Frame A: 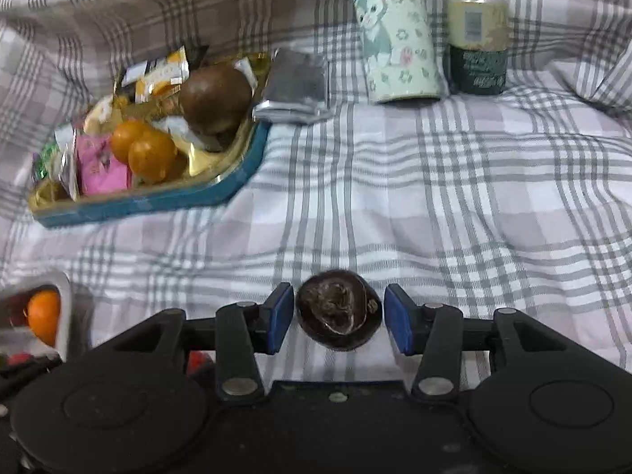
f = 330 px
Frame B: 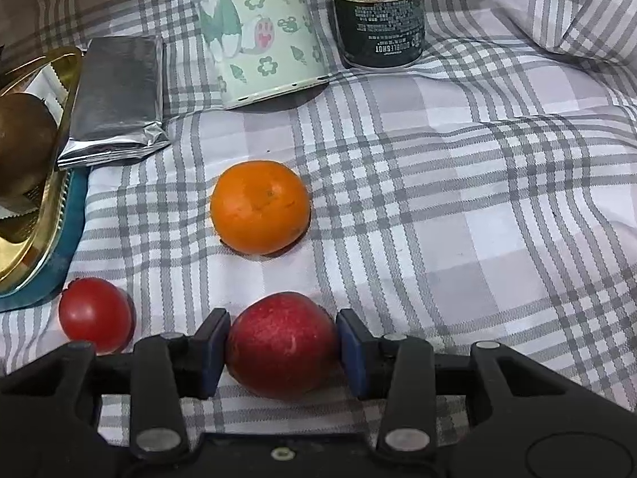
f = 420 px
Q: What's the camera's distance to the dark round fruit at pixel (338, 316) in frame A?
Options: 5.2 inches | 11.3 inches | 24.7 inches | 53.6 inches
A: 5.2 inches
